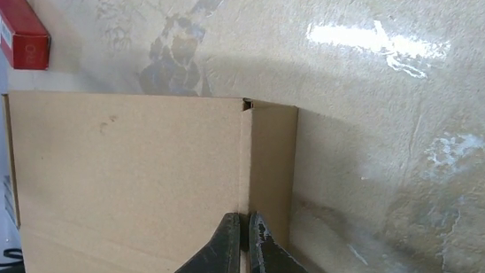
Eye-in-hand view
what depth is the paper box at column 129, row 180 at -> 17.4 centimetres
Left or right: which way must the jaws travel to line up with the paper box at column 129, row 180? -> left
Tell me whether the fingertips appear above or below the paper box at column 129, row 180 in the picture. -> below
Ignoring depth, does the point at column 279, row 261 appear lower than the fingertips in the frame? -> yes
